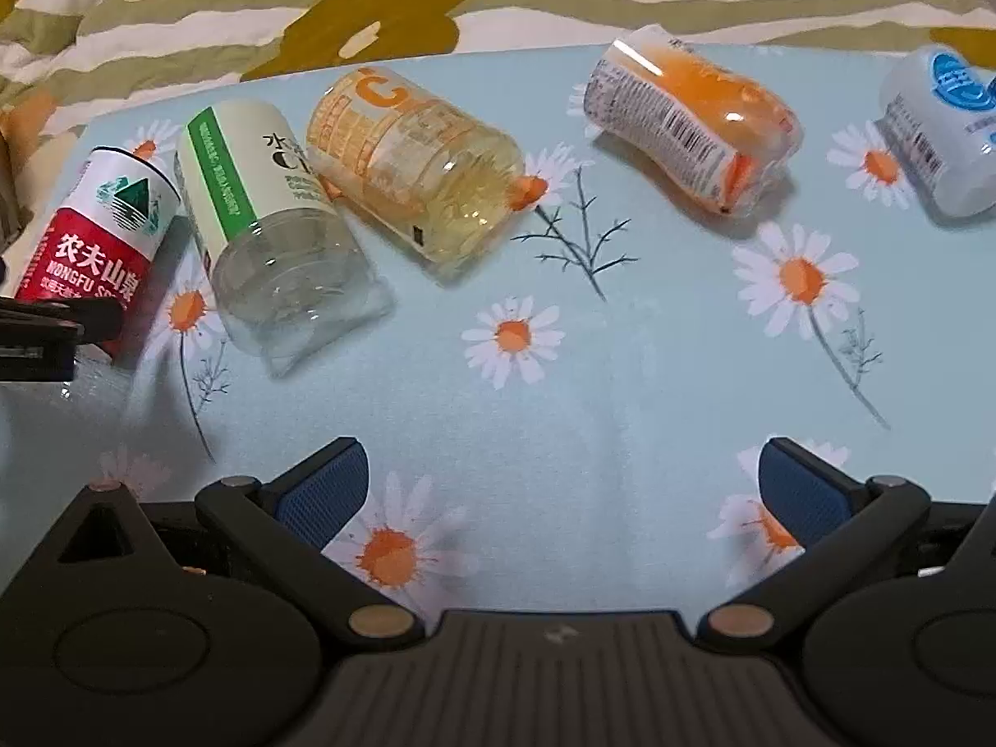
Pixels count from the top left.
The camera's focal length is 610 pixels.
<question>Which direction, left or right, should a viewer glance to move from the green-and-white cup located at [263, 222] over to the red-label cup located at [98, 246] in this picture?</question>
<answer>Left.</answer>
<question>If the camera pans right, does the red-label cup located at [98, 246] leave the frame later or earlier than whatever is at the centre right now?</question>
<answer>Earlier.</answer>
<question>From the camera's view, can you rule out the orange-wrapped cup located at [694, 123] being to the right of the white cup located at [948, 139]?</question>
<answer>Yes.</answer>
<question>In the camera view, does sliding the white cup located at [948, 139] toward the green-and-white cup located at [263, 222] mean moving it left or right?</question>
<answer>Left.</answer>
